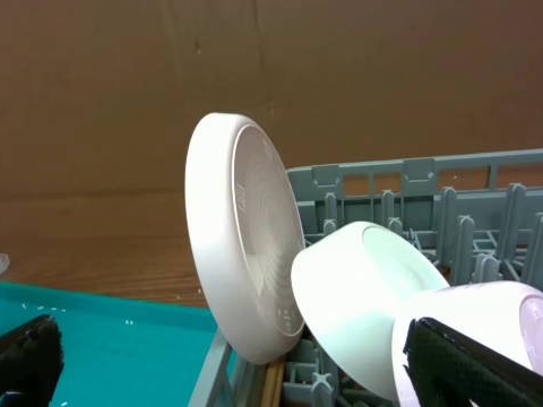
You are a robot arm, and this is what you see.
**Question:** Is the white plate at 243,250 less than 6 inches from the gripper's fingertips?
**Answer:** Yes.

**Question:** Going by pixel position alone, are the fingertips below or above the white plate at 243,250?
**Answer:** Below.

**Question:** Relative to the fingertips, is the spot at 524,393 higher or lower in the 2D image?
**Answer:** Lower.

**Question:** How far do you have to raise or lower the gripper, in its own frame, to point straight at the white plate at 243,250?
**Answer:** Down: 1.4 inches.

